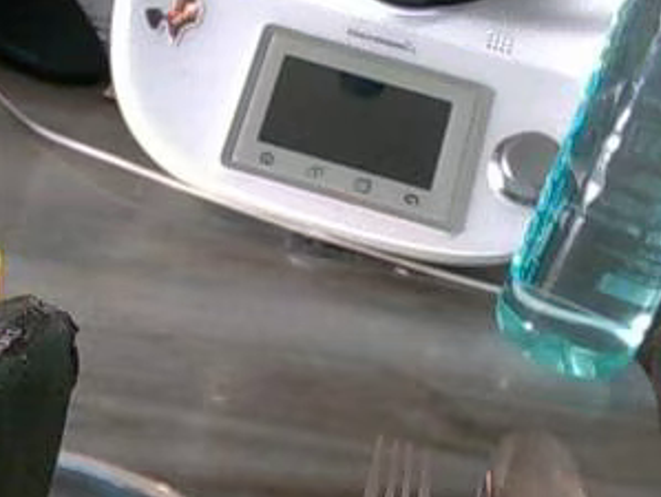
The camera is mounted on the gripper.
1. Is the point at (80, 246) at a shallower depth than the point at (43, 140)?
Yes
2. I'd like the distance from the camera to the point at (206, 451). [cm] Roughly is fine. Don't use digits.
Twenty-eight centimetres
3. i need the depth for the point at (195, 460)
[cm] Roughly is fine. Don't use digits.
Twenty-eight centimetres
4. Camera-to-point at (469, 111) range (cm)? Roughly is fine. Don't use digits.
Forty-seven centimetres
